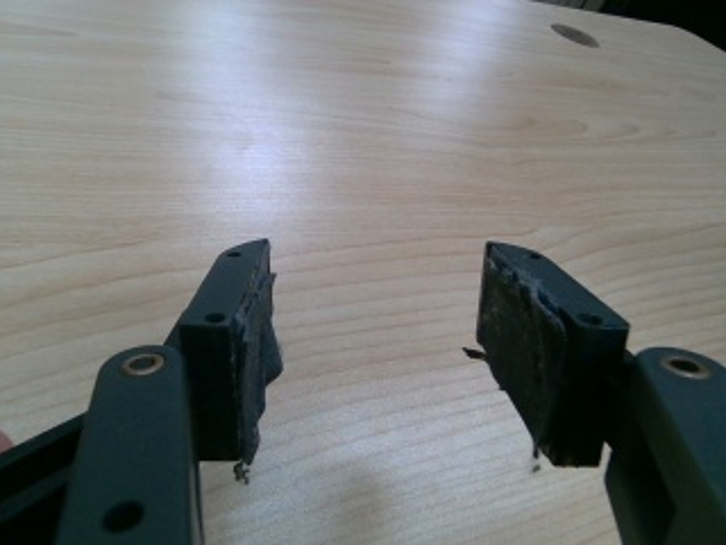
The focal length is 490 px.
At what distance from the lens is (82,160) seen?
16.7cm

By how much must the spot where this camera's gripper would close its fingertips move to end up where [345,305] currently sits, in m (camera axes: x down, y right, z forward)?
(0.008, -0.008, 0.045)

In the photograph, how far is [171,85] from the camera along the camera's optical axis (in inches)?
8.54

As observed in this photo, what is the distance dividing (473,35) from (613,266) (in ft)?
0.827

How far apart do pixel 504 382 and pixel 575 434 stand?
1.9cm

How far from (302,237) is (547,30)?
404 millimetres

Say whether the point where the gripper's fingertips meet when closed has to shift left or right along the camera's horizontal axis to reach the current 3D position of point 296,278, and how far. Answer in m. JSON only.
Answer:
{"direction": "left", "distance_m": 0.024}

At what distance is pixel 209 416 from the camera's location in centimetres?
7.6

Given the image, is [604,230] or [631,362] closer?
[631,362]

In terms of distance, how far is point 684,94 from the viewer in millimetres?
436

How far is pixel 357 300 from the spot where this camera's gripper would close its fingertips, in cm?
4.9

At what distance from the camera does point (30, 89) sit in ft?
0.606

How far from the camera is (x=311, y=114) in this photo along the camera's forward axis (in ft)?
0.766

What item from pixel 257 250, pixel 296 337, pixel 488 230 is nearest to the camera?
pixel 257 250

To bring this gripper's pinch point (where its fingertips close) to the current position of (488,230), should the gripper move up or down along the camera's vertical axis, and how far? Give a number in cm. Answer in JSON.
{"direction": "up", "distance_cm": 1.9}

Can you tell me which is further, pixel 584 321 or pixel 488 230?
pixel 488 230

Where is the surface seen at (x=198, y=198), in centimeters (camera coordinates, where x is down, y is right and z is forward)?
(-2.6, -5.8, 17.1)

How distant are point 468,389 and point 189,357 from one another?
0.098 m

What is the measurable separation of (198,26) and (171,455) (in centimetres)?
27.4

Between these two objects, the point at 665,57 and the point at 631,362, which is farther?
the point at 665,57

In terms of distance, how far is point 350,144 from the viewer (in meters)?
0.225

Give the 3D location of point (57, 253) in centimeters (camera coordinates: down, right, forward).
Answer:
(-0.6, -8.9, 13.7)

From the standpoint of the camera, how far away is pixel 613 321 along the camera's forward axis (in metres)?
0.075

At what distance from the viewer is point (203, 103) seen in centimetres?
21.4

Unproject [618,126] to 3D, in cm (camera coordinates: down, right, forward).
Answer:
(-9.7, 16.8, 33.7)

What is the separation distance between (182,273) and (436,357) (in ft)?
0.268

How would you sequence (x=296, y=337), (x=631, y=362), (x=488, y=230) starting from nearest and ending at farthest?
(x=631, y=362), (x=296, y=337), (x=488, y=230)
